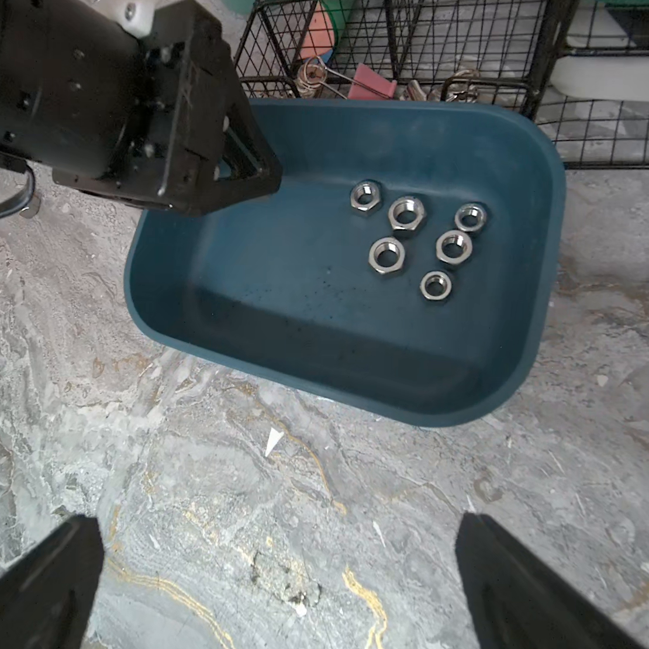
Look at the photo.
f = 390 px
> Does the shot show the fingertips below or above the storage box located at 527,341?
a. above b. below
b. below
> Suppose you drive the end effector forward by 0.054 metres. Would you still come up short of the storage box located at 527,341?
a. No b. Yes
b. Yes
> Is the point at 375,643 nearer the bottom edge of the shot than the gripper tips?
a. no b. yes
b. yes
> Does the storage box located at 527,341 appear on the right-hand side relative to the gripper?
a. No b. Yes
b. Yes
